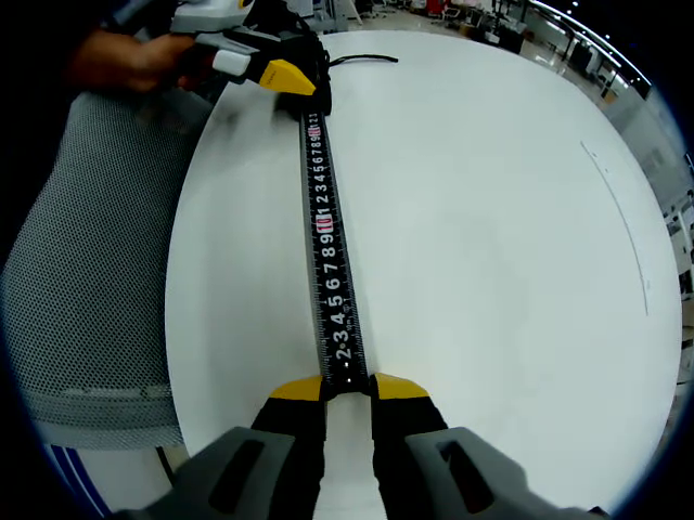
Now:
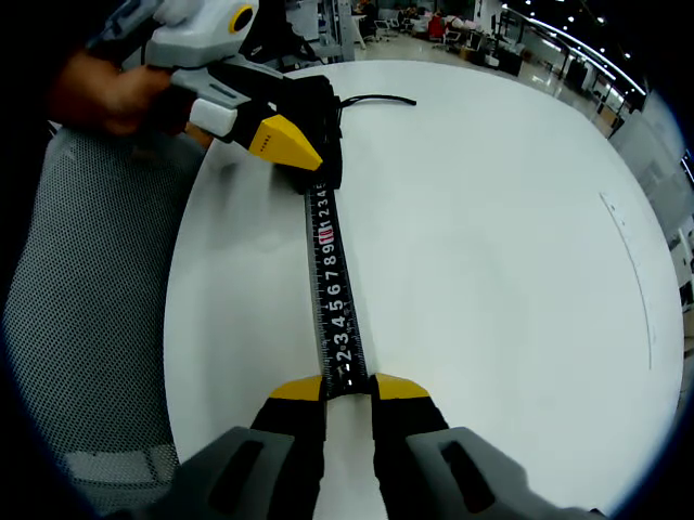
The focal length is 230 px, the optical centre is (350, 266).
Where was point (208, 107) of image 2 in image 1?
[228, 55]
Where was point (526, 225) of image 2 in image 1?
[498, 151]
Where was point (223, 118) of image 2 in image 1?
[240, 62]
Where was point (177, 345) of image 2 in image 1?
[180, 253]
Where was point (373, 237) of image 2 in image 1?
[356, 150]
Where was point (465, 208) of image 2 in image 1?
[438, 133]
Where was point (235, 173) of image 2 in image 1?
[238, 120]
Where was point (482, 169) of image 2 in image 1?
[457, 109]
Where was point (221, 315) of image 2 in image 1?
[223, 218]
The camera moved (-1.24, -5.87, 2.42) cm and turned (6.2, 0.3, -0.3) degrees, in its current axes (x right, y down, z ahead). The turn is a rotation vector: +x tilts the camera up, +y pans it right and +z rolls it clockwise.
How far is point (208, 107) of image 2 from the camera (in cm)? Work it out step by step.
Match in image 1: (228, 55)
Lens distortion: too large to triangulate
Depth by eye ~ 9.6 cm
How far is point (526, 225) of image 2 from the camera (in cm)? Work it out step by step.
Match in image 1: (498, 151)
Lens distortion: too large to triangulate
Depth by eye ~ 16.4 cm
